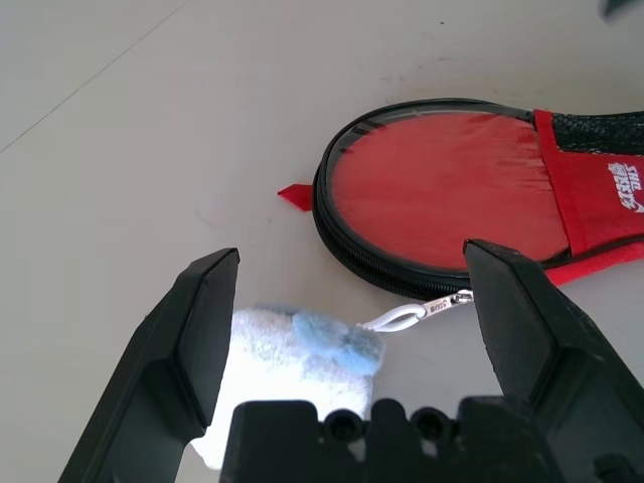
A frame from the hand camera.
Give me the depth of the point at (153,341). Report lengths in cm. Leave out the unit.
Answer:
8.0
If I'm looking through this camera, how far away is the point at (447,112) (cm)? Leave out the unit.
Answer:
35.0
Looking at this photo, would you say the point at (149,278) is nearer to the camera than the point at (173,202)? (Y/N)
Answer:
Y.
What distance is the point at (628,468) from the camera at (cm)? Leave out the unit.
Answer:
5.9
